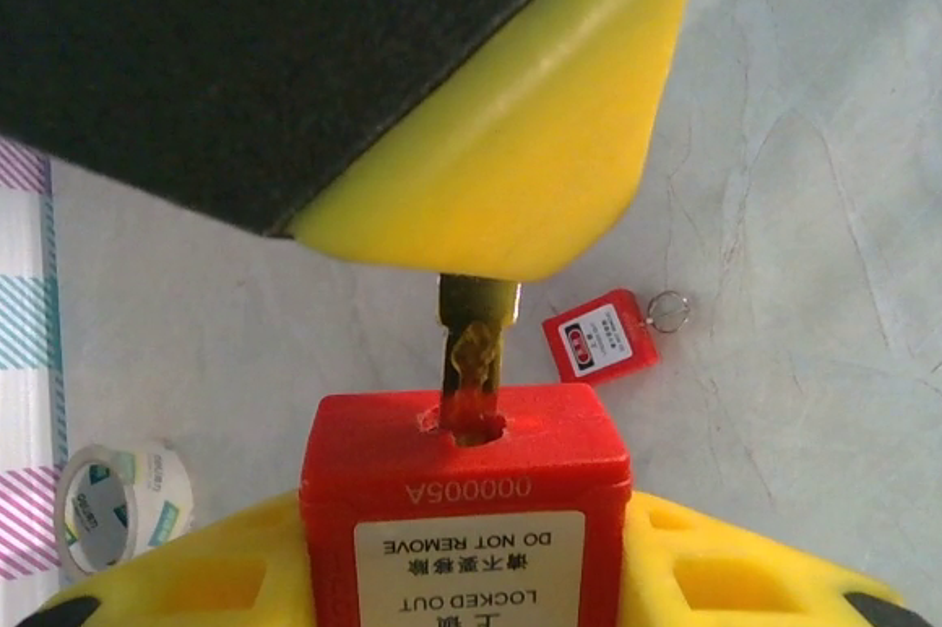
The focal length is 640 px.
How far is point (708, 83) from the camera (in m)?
0.313
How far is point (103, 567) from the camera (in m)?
0.448
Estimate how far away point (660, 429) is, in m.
0.308
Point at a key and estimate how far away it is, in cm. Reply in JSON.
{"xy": [475, 353], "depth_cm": 7.5}
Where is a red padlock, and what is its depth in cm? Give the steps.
Location: (466, 457)
Edges: (306, 529), (622, 529)
Size in pixels = 622 − 306 = 316 px
Actual size ≈ 3.7 cm
Distance = focal length × actual size / size in pixels = 640 × 3.7 / 316 = 7.5 cm
